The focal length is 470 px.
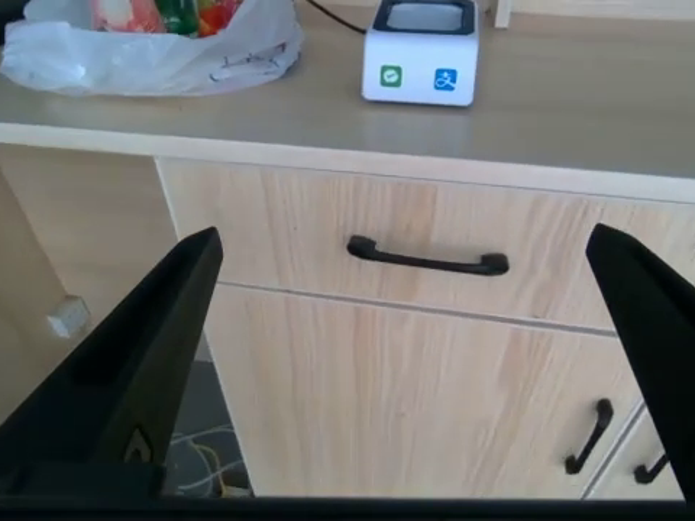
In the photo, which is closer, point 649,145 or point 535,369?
point 649,145

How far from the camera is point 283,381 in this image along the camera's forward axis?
532mm

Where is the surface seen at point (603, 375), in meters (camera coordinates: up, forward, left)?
(-0.112, 0.447, -0.249)

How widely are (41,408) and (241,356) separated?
45.7cm

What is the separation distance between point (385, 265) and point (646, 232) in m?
0.20

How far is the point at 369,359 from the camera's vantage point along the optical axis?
482 mm

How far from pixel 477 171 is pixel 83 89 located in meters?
0.30

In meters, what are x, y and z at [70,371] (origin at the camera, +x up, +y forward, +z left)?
(-0.018, 0.078, 0.044)

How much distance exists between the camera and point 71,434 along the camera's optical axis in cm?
6.7

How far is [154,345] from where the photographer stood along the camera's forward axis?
0.08 meters

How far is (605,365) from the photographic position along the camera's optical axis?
0.44 metres

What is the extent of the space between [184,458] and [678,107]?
1.17 metres

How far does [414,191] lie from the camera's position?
351 millimetres

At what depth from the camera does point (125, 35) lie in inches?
13.33

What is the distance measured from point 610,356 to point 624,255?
38.5 centimetres

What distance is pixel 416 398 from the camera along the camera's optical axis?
51.2 centimetres

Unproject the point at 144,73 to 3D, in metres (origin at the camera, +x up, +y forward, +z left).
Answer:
(0.142, 0.366, 0.154)

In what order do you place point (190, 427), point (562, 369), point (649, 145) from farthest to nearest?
point (190, 427) → point (562, 369) → point (649, 145)

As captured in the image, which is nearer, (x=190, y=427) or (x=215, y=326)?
(x=215, y=326)

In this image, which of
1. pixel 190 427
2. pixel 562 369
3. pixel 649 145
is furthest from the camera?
pixel 190 427

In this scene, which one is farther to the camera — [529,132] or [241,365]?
[241,365]

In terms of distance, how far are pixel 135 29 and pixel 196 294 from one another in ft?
1.39

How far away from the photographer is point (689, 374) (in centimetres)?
8.1
